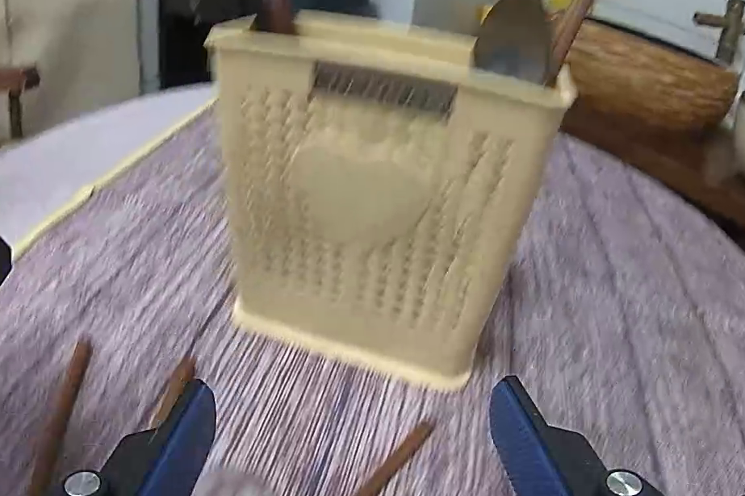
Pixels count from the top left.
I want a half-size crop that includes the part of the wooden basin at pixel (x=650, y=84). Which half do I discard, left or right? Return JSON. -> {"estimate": "left"}
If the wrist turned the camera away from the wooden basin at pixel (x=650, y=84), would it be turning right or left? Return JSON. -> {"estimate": "left"}
